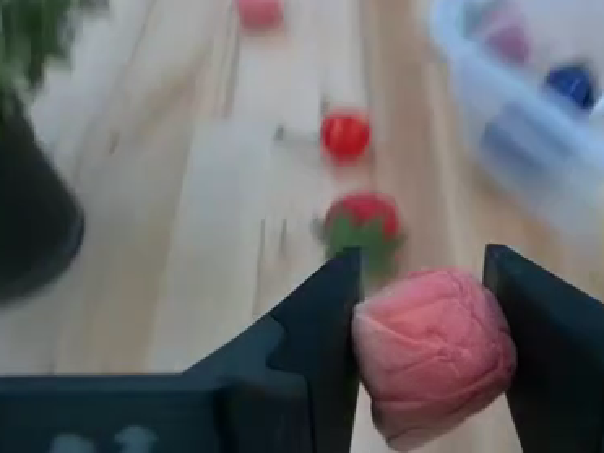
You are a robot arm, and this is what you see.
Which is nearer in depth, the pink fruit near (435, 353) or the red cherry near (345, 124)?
the pink fruit
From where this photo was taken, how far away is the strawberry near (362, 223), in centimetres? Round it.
21 cm
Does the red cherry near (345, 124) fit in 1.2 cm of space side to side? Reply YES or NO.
NO
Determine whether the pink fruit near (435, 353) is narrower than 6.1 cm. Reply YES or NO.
YES
